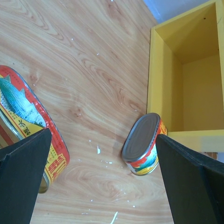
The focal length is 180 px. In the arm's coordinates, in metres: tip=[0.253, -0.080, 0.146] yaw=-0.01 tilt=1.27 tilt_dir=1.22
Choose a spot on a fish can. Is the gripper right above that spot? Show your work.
Fish can: at (8, 117)
Going straight down, the gripper lands at: (53, 141)
Error right in the image ≈ -0.051 m
Error up in the image ≈ 0.016 m
Image right, in the arm's axes = (cos(yaw), sin(yaw)) = (cos(-0.01), sin(-0.01)) = (1.000, -0.010)
Image up, in the arm's axes = (-sin(yaw), cos(yaw)) = (0.010, 1.000)
Move = error right · image right + error up · image up = -0.051 · (1.000, -0.010) + 0.016 · (0.010, 1.000) = (-0.051, 0.017) m
New position = tip + move = (0.253, -0.080) + (-0.051, 0.017) = (0.202, -0.063) m
Length of the move = √((-0.051)² + 0.017²) = 0.054 m
Lined up (within 0.02 m)? 0.054 ≥ 0.02, so no
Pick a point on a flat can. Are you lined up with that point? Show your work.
Flat can: at (143, 144)
Going straight down, the gripper lands at: (53, 141)
Error right in the image ≈ 0.213 m
Error up in the image ≈ 0.013 m
Image right, in the arm's axes = (cos(yaw), sin(yaw)) = (cos(-0.01), sin(-0.01)) = (1.000, -0.010)
Image up, in the arm's axes = (-sin(yaw), cos(yaw)) = (0.010, 1.000)
Move = error right · image right + error up · image up = 0.213 · (1.000, -0.010) + 0.013 · (0.010, 1.000) = (0.213, 0.011) m
New position = tip + move = (0.253, -0.080) + (0.213, 0.011) = (0.466, -0.069) m
Length of the move = √(0.213² + 0.011²) = 0.213 m
Lined up (within 0.02 m)? 0.213 ≥ 0.02, so no
